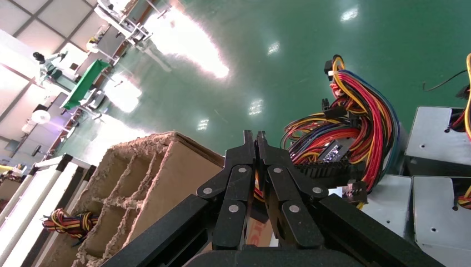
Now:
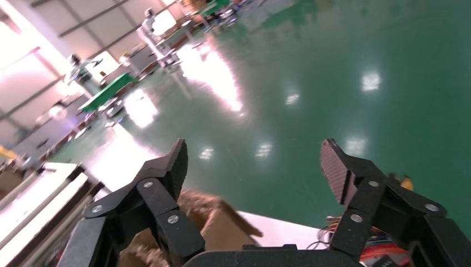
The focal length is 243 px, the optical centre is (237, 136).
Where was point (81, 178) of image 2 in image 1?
[71, 167]
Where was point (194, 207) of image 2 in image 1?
[158, 150]
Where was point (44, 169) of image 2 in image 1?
[37, 168]
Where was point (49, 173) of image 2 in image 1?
[42, 170]
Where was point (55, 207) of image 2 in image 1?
[54, 199]
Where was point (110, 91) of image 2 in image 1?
[86, 82]
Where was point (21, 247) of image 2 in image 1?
[33, 239]
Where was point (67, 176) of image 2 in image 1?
[56, 167]
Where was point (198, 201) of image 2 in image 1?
[158, 142]
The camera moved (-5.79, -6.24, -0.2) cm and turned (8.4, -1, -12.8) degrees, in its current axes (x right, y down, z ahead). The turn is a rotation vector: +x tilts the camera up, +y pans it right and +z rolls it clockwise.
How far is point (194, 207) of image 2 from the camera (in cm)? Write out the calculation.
In image 1: (158, 150)
Lens distortion: small
Corrected for the turn = (158, 150) rotated by (-8.4, 1, 12.8) degrees = (156, 168)
Shift in y = 168 - 207 = -39 px
Pixels from centre = 168 - 136 = 32 px
Depth = (focal length * move down - pixels from centre * move ahead) / shift = (243 * (-6.24) - 32 * (-0.2)) / (-39) = (-1516.32 - (-6.4)) / (-39) = -1509.92 / (-39) = 38.7 cm
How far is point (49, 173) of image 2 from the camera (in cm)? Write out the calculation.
In image 1: (42, 170)
Lens distortion: small
Corrected for the turn = (42, 170) rotated by (-8.4, 1, 12.8) degrees = (39, 162)
Shift in y = 162 - 173 = -11 px
Pixels from centre = 162 - 136 = 26 px
Depth = (focal length * move down - pixels from centre * move ahead) / shift = (243 * (-6.24) - 26 * (-0.2)) / (-11) = (-1516.32 - (-5.2)) / (-11) = -1511.12 / (-11) = 137.4 cm
